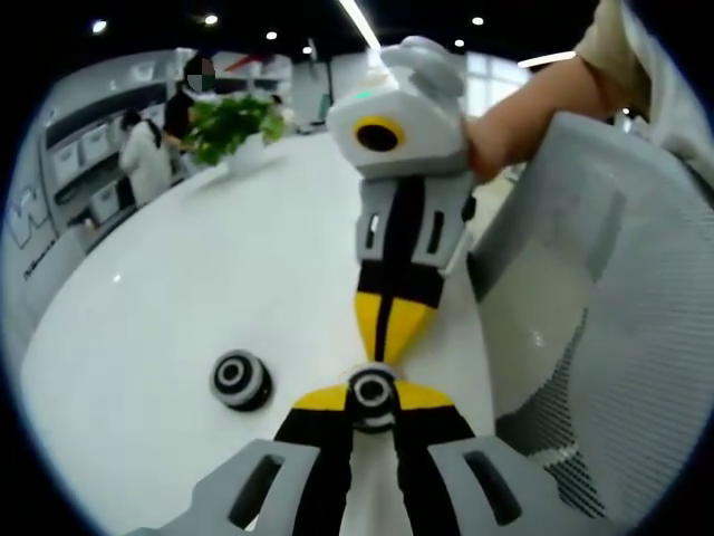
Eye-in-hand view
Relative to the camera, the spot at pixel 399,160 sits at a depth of 125 mm.
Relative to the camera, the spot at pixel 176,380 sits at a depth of 135 mm.
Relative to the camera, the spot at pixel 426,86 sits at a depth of 91 mm.
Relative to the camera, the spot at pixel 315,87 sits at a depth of 3500 mm.
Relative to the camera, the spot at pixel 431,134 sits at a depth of 101 mm.
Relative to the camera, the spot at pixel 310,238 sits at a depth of 287 mm.
